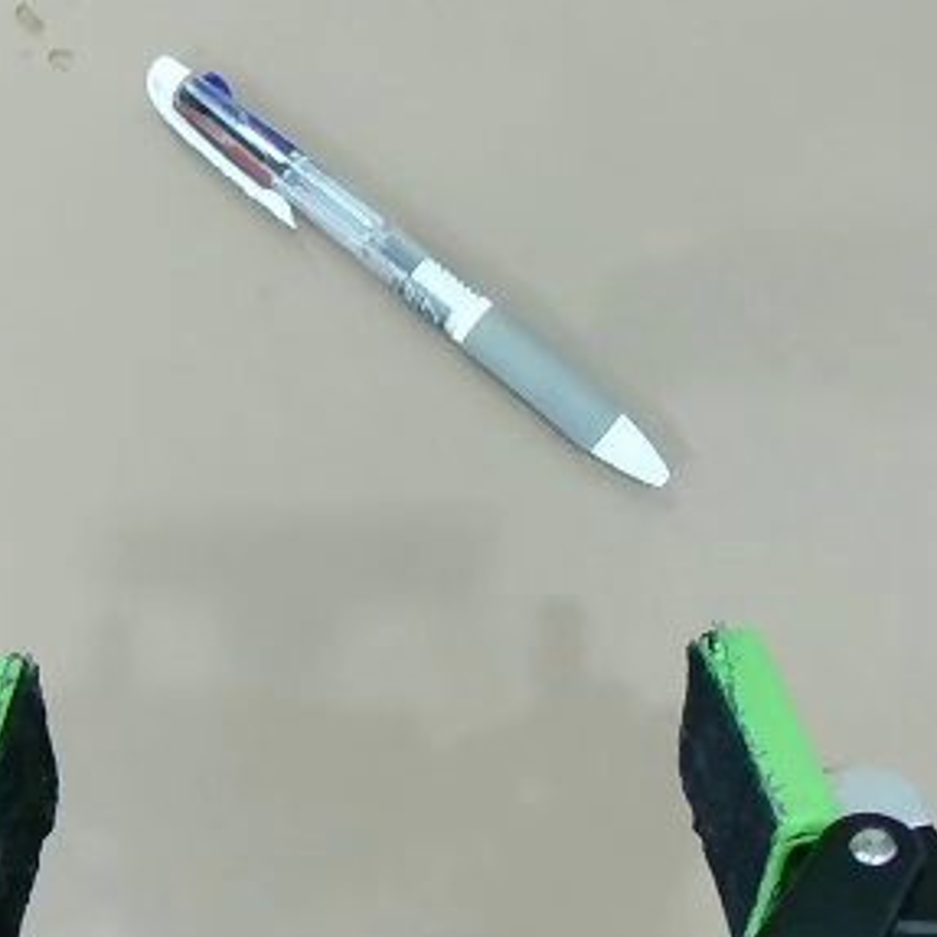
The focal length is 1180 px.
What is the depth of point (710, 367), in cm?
24.0
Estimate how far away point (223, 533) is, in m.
0.250
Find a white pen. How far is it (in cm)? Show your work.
Pixel: (403, 272)
Opposite edges: (151, 67), (657, 485)
Span in pixels = √((657 - 151)² + (485 - 67)²) = 656 px
Real span ≈ 14.1 cm
Distance = focal length · real span / span in pixels = 1180 · 14.1 / 656 = 25.4 cm
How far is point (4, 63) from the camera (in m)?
0.270
